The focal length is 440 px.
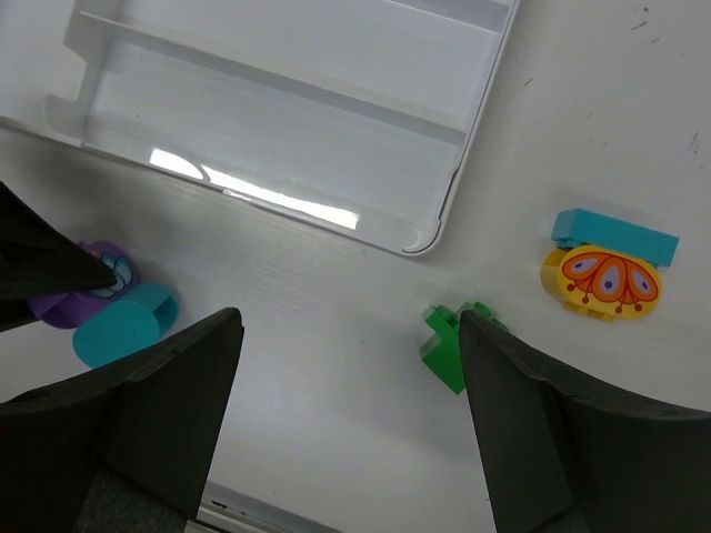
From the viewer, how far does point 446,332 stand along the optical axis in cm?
27.2

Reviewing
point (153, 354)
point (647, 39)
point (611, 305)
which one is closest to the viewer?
point (153, 354)

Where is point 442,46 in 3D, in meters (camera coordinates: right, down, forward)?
(0.052, -0.147, 0.293)

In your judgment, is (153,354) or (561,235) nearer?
(153,354)

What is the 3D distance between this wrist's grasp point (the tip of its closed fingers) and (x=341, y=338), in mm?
162

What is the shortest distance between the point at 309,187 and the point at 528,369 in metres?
0.235

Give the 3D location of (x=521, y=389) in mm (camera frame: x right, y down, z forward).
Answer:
(32, 26, 89)

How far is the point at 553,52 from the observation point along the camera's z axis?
0.292 meters

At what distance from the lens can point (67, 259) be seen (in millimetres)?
250

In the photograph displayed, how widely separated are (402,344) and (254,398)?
0.113m

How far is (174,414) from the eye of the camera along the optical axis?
3.94 inches

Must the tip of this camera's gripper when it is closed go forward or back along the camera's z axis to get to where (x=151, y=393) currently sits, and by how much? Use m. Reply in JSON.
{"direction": "back", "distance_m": 0.060}

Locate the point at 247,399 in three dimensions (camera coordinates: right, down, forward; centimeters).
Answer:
(-8.5, 9.8, 31.3)

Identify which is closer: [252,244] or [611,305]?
[611,305]

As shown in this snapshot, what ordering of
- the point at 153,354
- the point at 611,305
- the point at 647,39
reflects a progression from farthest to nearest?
the point at 647,39 > the point at 611,305 > the point at 153,354

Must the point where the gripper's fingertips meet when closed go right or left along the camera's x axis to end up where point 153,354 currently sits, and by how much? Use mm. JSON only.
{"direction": "left", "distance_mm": 43}

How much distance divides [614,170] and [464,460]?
0.224 metres

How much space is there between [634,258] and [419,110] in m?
0.165

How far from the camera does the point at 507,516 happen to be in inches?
3.88

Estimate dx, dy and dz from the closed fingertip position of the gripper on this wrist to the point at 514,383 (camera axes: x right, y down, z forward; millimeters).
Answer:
(38, 7, -56)

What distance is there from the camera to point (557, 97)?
29.3 centimetres

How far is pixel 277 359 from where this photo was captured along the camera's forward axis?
310 millimetres

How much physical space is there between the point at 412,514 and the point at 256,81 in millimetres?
324

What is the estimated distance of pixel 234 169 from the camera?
30.5 cm

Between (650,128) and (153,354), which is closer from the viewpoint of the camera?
(153,354)

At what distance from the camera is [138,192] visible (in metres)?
0.313

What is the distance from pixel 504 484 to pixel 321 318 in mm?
217
